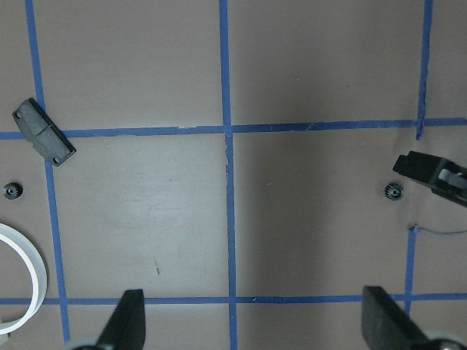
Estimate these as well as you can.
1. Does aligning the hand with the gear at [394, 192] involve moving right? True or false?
True.
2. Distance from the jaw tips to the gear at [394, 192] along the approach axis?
About 0.303 meters.
